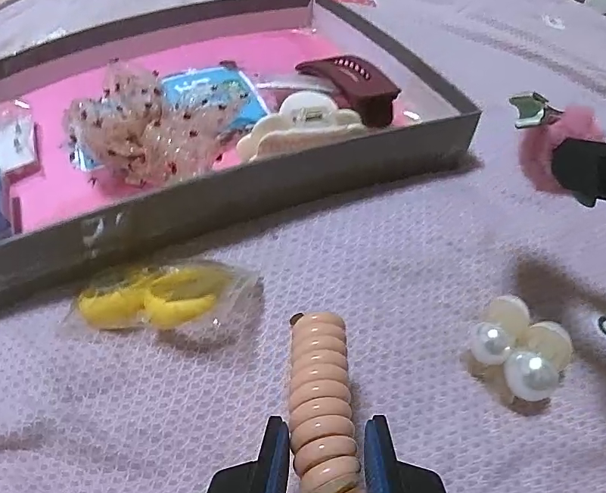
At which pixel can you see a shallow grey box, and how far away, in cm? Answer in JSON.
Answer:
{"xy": [203, 201], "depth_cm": 20.8}

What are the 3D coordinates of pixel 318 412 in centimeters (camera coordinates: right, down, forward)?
(0.4, 4.5, 12.2)

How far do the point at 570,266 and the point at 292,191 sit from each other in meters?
0.157

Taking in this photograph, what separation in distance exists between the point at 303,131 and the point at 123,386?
144 millimetres

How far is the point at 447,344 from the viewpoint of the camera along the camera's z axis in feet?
0.637

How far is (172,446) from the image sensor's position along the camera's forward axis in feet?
0.515

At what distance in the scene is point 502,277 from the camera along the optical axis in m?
0.220

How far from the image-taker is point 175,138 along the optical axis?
0.760 feet

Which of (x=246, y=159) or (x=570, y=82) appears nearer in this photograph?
(x=246, y=159)

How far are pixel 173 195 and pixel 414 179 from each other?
0.449ft

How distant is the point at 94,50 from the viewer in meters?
0.334

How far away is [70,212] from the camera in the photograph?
0.761 feet

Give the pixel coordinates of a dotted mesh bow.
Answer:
[128,129]

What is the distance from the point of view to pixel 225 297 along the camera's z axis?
0.187 m

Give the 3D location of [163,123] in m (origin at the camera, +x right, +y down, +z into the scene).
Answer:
(-0.073, -0.067, 0.235)

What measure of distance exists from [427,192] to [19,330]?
0.730 ft

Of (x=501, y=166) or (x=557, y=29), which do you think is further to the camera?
(x=557, y=29)

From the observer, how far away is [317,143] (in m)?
0.231

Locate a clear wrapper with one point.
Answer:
[166,300]

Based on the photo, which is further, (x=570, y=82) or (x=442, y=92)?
(x=570, y=82)

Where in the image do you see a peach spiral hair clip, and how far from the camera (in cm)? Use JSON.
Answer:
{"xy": [320, 390], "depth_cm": 12.7}
